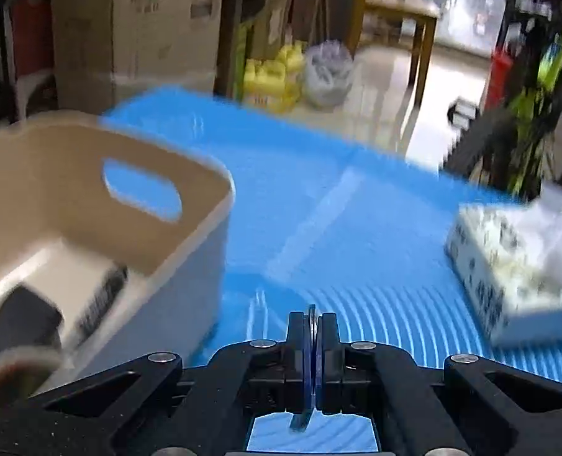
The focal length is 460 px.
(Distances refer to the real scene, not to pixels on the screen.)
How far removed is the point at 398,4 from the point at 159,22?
1.21 m

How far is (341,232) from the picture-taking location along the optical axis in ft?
1.48

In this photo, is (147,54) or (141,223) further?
(147,54)

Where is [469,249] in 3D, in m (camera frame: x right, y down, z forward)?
(0.168, 0.020, 0.393)

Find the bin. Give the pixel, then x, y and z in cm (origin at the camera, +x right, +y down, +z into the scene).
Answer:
(6, 180), at (-22.3, -3.7, 32.8)

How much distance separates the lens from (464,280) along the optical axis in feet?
1.31

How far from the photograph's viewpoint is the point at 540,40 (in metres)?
0.74

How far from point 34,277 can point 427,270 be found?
35.5 cm

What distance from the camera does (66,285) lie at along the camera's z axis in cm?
35.6

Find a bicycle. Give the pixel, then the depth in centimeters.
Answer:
(534, 106), 85.2 centimeters

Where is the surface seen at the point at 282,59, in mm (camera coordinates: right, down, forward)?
(-1, -627, 1651)

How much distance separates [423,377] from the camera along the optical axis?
0.08 m

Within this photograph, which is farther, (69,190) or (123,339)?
(69,190)

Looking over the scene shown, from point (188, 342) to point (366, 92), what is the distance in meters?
1.95

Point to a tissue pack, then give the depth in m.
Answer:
(515, 273), 0.340 m

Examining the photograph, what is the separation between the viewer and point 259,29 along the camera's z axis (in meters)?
1.52

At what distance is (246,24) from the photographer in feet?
4.67

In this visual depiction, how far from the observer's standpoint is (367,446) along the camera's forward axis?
0.28 meters

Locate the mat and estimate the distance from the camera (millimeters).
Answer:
(348,205), 490 millimeters

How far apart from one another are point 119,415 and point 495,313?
338 millimetres

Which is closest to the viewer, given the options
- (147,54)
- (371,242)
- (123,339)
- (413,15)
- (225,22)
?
(123,339)
